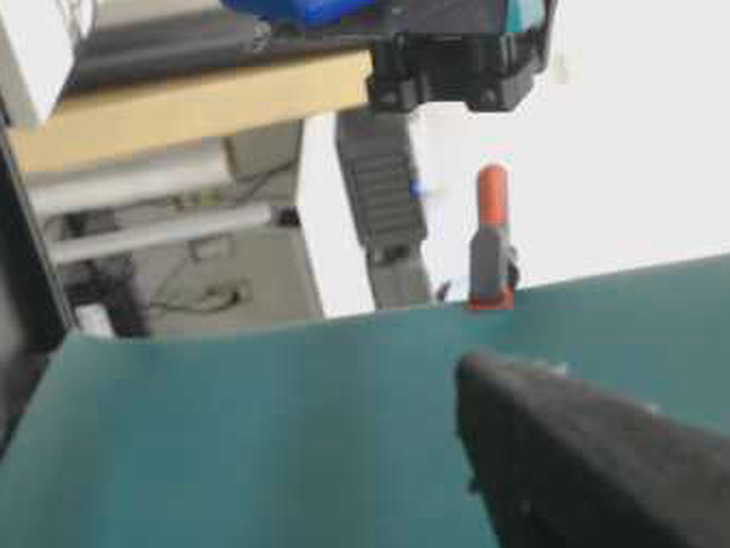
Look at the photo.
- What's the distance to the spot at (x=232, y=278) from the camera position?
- Approximately 2453 mm
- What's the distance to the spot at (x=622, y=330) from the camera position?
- Approximately 855 mm
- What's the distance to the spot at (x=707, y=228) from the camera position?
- Approximately 2606 mm
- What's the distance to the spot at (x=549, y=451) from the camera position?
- Approximately 129 mm
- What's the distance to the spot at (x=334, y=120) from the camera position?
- Approximately 2273 mm
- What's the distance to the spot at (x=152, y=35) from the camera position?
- Approximately 1940 mm
